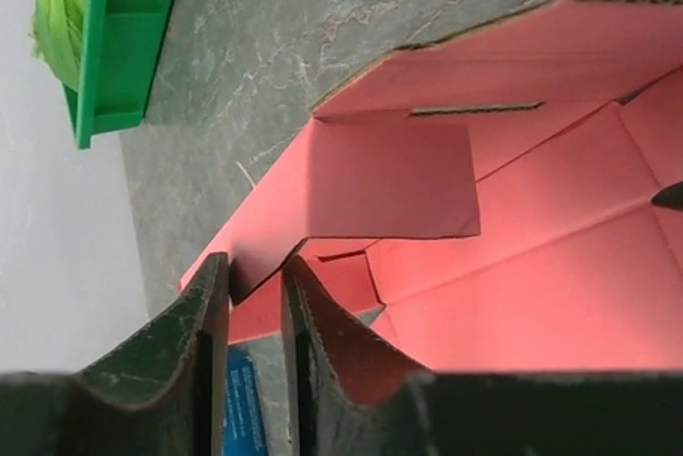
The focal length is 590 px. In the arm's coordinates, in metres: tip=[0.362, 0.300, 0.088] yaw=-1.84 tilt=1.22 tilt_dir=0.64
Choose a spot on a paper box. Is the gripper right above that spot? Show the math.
Paper box: at (512, 222)
Where the gripper would land: (473, 228)
Offset right in the image: about 0.014 m
Offset up in the image: about 0.006 m
Image right, in the arm's axes = (cos(yaw), sin(yaw)) = (cos(-1.84), sin(-1.84)) = (-0.266, -0.964)
Image up, in the arm's axes = (-sin(yaw), cos(yaw)) = (0.964, -0.266)
Move = offset right * image right + offset up * image up = 0.014 * (-0.266, -0.964) + 0.006 * (0.964, -0.266) = (0.002, -0.015) m
New position = tip + move = (0.362, 0.300) + (0.002, -0.015) = (0.364, 0.285) m
Distance to move = sqrt(0.002^2 + (-0.015)^2) = 0.015 m
Lined up (within 0.02 m)? 0.015 < 0.02, so yes
